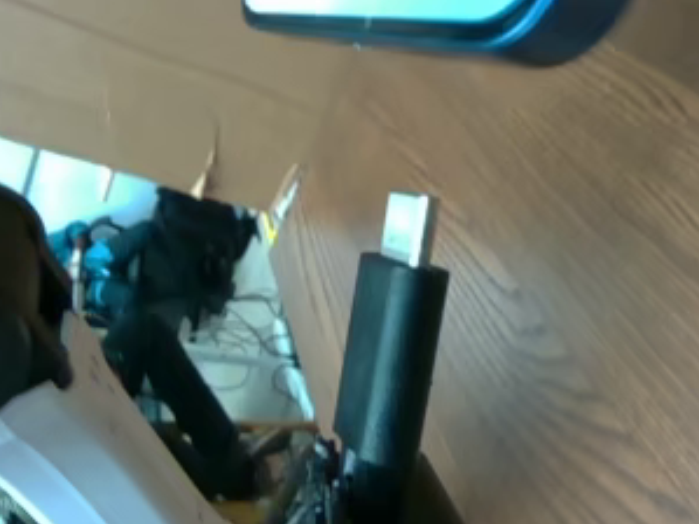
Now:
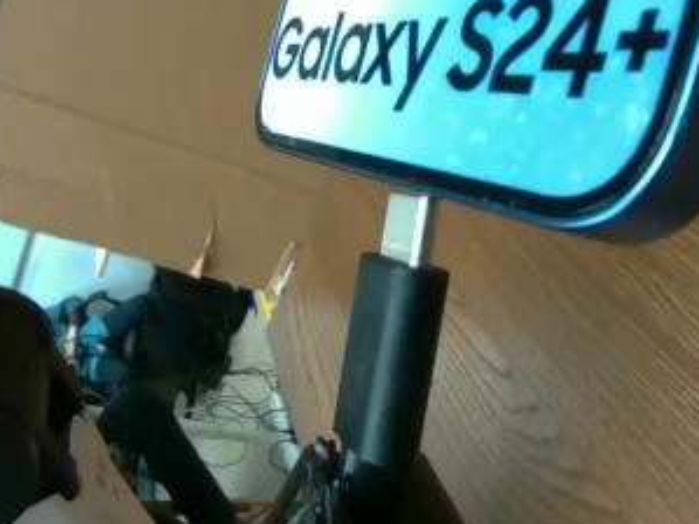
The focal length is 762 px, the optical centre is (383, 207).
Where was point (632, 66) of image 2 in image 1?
moved
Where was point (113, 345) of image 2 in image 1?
[117, 269]
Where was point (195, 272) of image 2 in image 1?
[197, 192]
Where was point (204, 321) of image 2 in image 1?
[208, 247]
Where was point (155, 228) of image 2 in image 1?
[155, 145]
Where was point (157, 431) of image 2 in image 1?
[162, 354]
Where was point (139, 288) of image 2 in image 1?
[142, 215]
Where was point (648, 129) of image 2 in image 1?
moved
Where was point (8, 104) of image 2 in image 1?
[1, 12]
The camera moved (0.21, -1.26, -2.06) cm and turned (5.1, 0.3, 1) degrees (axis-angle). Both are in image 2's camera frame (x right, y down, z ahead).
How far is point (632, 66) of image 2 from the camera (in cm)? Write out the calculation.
Match in image 1: it moved, so can't triangulate
Depth by eye ≈ 5.3 cm
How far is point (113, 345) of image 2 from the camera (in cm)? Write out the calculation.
Match in image 1: (117, 269)
Lens distortion: small
Corrected for the turn = (117, 269) rotated by (-5.1, -0.3, -1) degrees = (111, 343)
Shift in x = 111 − 113 = -2 px, too small to triangulate
Depth by eye ≈ 323.5 cm
